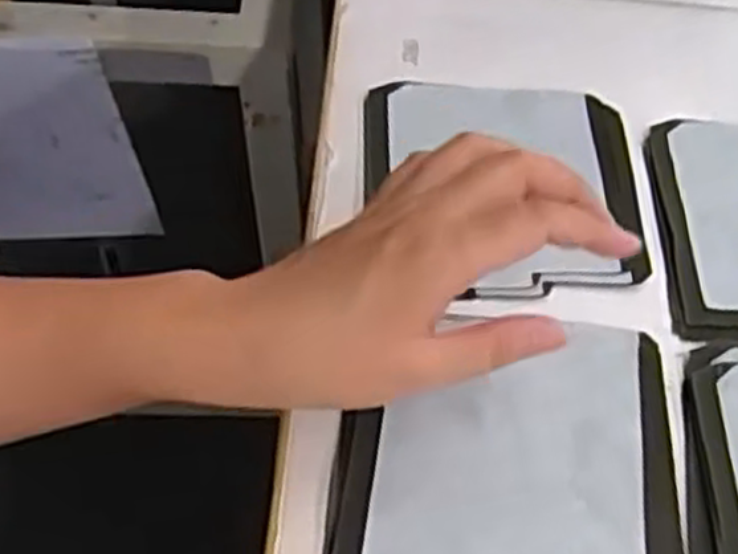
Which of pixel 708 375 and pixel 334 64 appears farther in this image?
pixel 334 64

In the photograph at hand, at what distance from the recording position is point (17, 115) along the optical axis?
0.792 meters

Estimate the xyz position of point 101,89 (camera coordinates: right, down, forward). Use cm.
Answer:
(-19.5, -13.8, 76.8)

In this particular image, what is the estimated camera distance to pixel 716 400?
41.4 cm

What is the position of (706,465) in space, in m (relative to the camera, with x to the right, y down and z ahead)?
(0.139, 0.078, 0.393)

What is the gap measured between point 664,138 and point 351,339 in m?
0.252

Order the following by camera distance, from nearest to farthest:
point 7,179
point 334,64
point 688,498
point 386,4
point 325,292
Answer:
point 325,292 < point 688,498 < point 334,64 < point 386,4 < point 7,179

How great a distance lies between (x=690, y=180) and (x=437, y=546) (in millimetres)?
234

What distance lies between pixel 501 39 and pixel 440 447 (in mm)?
269

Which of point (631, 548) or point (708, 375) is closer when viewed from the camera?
point (631, 548)

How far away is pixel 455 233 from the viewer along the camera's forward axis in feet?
1.139

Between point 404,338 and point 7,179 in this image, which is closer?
point 404,338

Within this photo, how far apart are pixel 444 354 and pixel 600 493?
0.304 feet

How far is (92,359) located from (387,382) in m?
0.104

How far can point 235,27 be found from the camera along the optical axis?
744mm

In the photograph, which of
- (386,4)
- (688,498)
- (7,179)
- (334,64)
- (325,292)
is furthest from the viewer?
(7,179)

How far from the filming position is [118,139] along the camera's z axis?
0.815 metres

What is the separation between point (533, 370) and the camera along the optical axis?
42.6cm

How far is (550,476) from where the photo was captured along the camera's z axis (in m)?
0.392

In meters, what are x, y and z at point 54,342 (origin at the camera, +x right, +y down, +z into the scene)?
(-0.110, 0.024, 0.365)

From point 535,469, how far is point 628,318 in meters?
0.094

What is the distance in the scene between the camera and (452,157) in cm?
38.0

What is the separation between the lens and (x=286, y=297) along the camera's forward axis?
352mm
